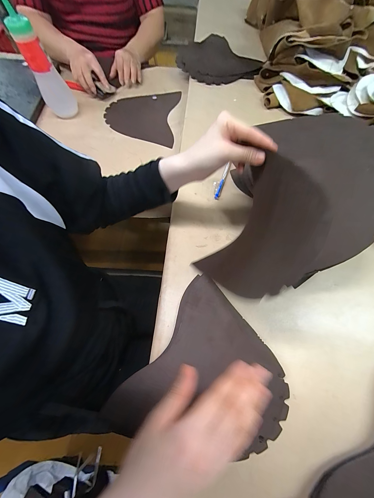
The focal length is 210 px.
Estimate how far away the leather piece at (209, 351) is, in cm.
30.1
